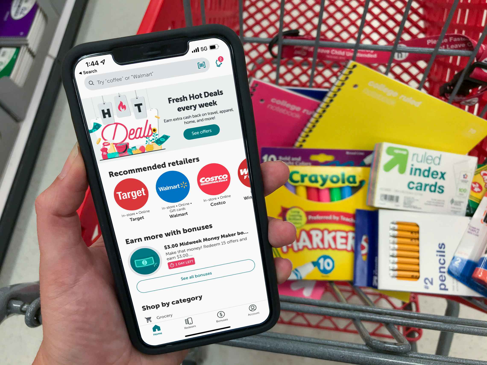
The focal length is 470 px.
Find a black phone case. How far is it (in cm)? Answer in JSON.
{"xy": [101, 197], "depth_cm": 22.0}
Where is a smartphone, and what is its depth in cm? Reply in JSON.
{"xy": [176, 183], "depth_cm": 22.4}
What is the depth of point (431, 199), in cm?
27.5
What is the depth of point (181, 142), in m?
0.221
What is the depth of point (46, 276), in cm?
22.2
